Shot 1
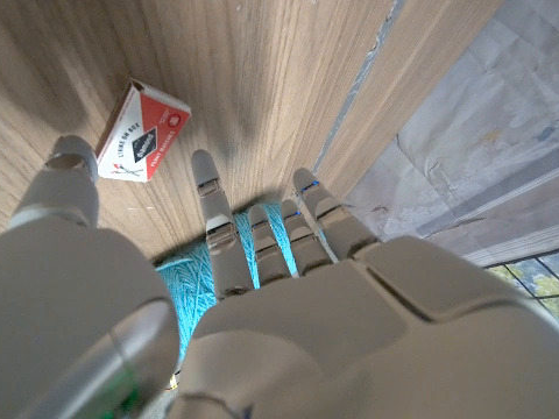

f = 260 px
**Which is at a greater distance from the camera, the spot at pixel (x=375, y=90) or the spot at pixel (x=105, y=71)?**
spot at pixel (x=375, y=90)

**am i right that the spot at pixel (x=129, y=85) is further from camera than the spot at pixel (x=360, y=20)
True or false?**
False.

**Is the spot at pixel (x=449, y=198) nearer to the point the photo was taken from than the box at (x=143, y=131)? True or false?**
False.

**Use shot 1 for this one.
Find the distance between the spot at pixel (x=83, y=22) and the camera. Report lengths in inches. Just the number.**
3.6

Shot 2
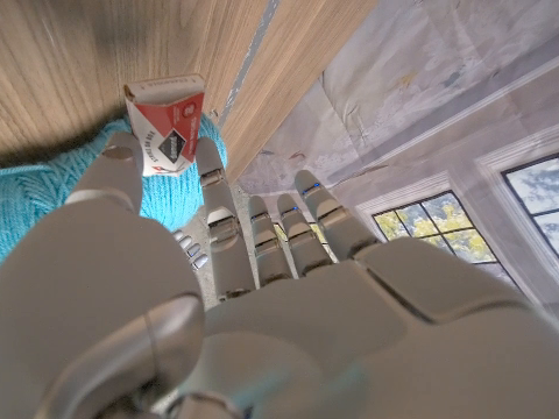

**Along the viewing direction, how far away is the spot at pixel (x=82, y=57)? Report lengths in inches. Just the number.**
5.9

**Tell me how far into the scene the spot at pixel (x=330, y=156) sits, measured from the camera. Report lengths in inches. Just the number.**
24.5

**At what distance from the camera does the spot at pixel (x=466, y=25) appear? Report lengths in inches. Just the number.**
15.2

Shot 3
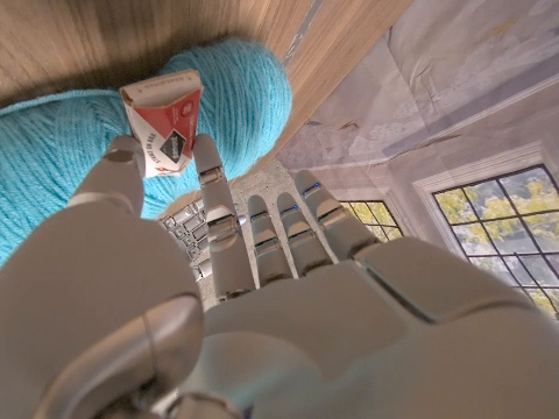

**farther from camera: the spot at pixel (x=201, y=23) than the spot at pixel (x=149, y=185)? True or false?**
True.

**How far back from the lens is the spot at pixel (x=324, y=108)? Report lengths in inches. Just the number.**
27.1

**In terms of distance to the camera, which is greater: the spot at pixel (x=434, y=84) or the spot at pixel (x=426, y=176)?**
spot at pixel (x=426, y=176)

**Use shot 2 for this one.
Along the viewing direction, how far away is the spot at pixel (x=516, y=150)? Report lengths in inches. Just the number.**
16.0

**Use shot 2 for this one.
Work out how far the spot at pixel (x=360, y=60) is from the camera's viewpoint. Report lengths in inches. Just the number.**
19.2

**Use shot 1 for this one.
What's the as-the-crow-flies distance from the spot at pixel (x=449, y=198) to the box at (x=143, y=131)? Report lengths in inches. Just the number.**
23.3

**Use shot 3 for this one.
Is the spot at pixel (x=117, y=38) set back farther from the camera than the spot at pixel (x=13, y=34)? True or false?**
True.

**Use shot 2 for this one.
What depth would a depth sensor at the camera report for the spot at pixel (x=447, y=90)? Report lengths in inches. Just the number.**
16.8

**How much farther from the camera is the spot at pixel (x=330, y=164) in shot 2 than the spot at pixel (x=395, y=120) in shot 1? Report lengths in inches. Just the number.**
4.8

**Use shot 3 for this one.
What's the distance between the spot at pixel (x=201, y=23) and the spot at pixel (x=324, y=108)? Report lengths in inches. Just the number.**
20.5

